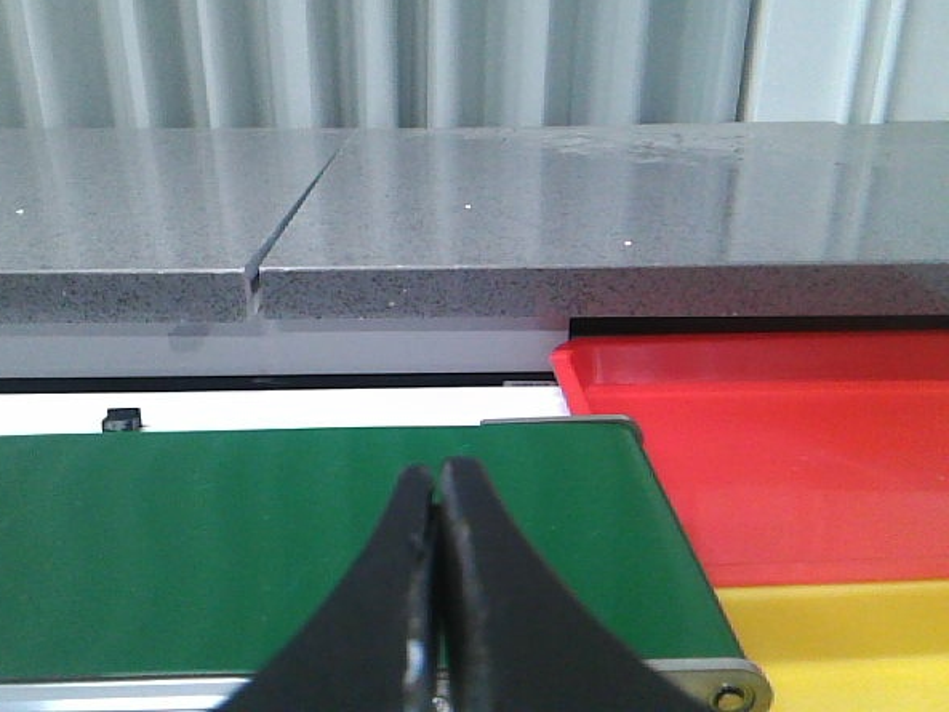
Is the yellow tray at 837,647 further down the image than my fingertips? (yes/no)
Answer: Yes.
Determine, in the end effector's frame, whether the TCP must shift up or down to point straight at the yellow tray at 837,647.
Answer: Down.
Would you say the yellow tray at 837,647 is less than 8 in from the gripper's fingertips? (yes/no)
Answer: No.
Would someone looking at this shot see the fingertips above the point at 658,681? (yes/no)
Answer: Yes.
